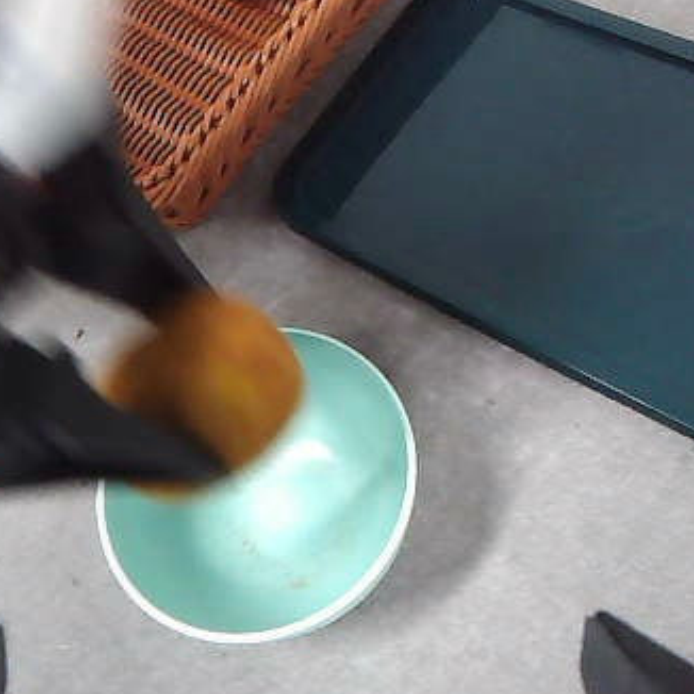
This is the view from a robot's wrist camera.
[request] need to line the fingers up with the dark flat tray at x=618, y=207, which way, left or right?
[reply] Right, I think.
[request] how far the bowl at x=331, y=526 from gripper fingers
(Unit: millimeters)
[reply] My estimate: 267 millimeters.
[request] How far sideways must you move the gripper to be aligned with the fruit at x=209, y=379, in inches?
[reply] About 1.0 inches left.
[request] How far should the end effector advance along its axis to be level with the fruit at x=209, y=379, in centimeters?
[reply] 15.2 centimeters along the approach axis.
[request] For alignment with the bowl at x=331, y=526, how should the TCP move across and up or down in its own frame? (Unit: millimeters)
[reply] It's 15 millimeters right and 110 millimeters down in the gripper's frame.
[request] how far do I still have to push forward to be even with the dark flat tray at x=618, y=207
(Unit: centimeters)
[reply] 30.8 centimeters ahead.
